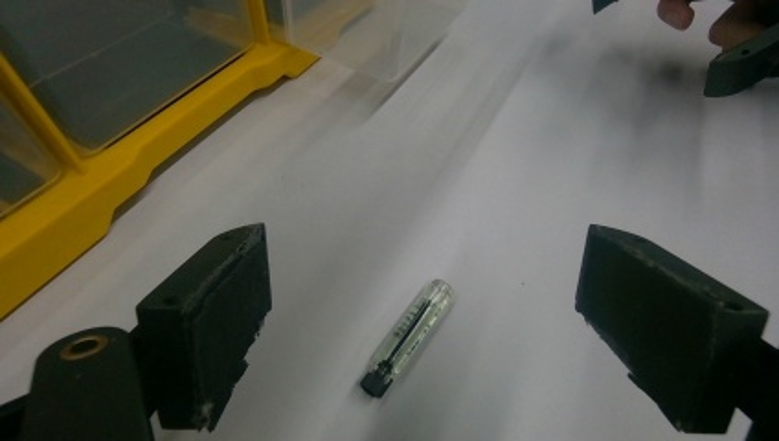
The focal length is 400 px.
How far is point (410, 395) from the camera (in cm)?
14.5
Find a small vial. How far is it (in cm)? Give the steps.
Pixel: (423, 316)
Opposite edges: (366, 392), (447, 283)
Size in the image = √((447 - 366)² + (392 - 283)²) = 136 px
Actual size ≈ 5.3 cm
Distance from the camera = focal length · actual size / size in the image = 400 · 5.3 / 136 = 15.6 cm
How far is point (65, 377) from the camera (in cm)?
5.6
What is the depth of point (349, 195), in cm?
20.0
